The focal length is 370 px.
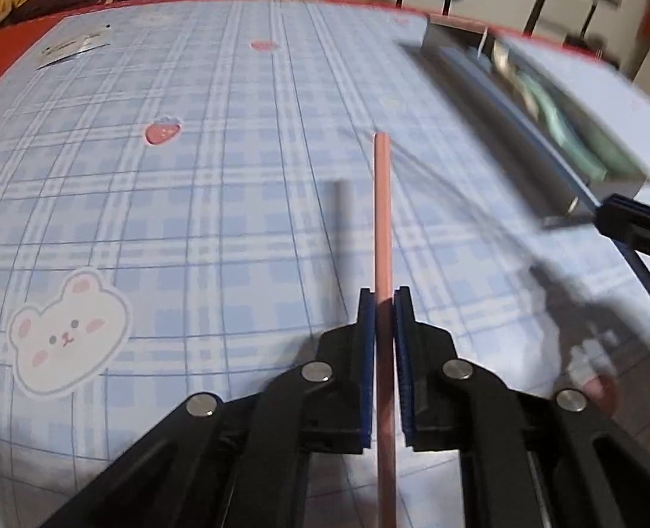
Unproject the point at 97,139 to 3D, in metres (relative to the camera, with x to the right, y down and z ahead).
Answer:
(-0.154, -0.074, 0.199)

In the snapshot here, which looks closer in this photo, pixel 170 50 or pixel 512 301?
pixel 512 301

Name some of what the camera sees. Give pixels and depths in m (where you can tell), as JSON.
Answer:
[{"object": "pink chopstick", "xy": [383, 210], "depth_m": 0.138}, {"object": "blue checked tablecloth", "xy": [191, 162], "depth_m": 0.196}, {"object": "tray", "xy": [501, 108]}]

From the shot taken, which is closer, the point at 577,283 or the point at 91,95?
the point at 577,283

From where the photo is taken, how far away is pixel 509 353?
0.147 metres

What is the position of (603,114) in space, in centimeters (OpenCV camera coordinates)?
(36.2, -18.8, 34.9)

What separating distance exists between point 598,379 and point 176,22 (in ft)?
1.621

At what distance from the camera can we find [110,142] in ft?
0.652

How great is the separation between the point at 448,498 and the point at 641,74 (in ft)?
7.234

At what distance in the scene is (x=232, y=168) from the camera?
0.197 metres

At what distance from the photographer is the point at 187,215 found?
0.570 feet

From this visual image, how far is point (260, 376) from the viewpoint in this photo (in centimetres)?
13.3

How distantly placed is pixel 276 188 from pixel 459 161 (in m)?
0.124

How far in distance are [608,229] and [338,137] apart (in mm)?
170

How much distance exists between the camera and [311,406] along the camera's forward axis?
0.256 feet

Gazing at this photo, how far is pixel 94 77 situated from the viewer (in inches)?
9.68

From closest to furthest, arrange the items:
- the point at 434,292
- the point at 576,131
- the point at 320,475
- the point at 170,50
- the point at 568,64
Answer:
the point at 320,475 < the point at 434,292 < the point at 576,131 < the point at 170,50 < the point at 568,64

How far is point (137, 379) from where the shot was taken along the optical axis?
12.4 cm
